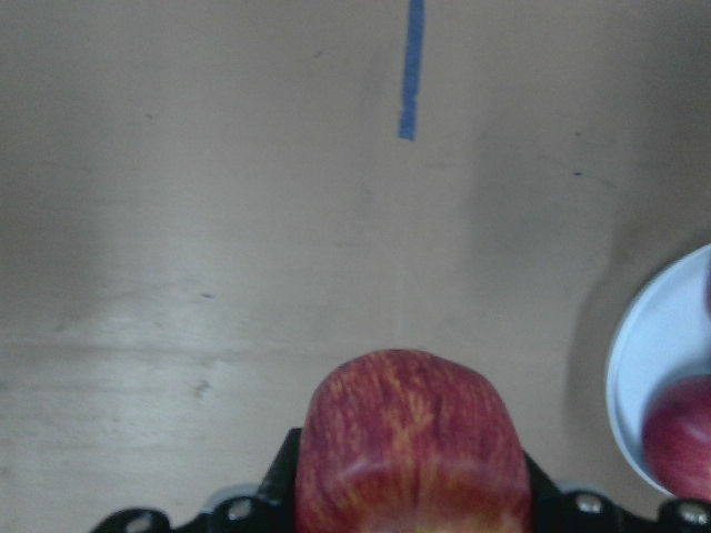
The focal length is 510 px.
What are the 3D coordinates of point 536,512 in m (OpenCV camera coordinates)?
(0.037, 0.053, 0.108)

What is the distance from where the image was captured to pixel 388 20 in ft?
0.958

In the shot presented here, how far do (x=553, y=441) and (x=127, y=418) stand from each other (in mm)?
276

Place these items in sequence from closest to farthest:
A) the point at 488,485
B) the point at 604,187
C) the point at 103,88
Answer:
1. the point at 488,485
2. the point at 103,88
3. the point at 604,187

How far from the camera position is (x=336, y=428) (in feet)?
0.386

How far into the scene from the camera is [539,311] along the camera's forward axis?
1.066 feet

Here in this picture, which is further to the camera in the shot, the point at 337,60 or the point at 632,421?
the point at 632,421

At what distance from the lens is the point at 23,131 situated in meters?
0.292

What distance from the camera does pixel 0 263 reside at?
30.3 cm

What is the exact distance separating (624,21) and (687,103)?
63 millimetres

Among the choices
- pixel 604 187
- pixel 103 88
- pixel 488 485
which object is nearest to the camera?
pixel 488 485

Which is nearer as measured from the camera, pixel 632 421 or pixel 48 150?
pixel 48 150

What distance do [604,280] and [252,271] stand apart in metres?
0.220

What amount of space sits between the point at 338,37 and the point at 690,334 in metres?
0.285

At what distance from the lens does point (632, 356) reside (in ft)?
1.069

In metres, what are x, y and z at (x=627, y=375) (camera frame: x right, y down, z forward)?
(0.169, 0.072, 0.327)

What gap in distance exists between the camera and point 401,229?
0.312 meters

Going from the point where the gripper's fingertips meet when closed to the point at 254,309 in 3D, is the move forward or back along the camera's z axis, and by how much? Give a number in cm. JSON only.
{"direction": "forward", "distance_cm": 15.6}

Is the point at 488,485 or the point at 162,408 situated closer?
the point at 488,485

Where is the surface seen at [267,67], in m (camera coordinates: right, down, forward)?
(-0.054, -0.112, 0.293)

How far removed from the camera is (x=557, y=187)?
1.025ft

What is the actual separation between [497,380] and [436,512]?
23.9cm

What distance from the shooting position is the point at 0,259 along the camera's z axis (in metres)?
0.303

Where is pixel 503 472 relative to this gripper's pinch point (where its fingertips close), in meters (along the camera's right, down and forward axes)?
(0.020, -0.015, -0.050)

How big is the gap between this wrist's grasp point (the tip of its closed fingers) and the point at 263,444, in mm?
194

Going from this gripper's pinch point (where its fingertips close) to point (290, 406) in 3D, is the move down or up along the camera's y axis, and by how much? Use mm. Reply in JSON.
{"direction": "down", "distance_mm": 32}

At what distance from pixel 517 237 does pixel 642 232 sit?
80mm
